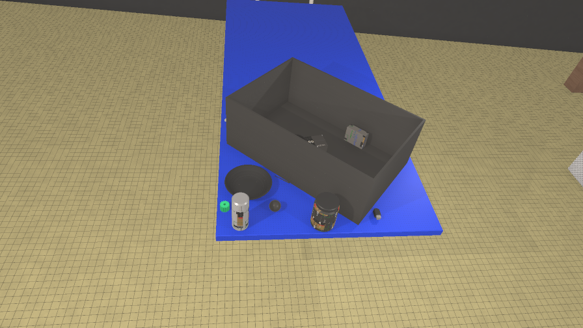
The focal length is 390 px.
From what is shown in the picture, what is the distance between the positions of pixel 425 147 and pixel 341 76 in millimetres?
986

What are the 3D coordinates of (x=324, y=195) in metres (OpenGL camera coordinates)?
(0.104, -0.100, -1.227)

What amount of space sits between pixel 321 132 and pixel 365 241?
0.718m

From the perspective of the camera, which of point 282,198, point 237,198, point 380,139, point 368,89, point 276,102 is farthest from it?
point 368,89

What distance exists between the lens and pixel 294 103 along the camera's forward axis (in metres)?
1.742

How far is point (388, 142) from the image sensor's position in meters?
1.540

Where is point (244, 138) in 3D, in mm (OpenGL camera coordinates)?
(-174, 95, -1432)

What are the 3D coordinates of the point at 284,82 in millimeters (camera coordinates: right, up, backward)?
(-32, 344, -1646)

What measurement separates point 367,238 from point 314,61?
97.1cm

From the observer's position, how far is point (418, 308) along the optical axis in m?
1.789

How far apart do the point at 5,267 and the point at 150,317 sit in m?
0.712

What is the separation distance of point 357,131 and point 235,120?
487 mm

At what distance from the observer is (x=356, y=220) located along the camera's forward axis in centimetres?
129.8

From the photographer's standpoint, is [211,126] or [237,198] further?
[211,126]

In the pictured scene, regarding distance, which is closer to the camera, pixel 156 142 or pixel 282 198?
pixel 282 198

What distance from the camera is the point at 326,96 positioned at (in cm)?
160.5

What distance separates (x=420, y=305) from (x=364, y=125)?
35.38 inches

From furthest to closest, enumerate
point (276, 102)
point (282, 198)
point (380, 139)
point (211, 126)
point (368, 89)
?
point (211, 126), point (368, 89), point (276, 102), point (380, 139), point (282, 198)

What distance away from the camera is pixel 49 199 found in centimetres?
201.2

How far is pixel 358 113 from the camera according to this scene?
5.092ft

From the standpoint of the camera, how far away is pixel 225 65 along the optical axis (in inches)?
75.76

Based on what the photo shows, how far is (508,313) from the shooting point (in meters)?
1.816

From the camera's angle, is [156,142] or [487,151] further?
[487,151]
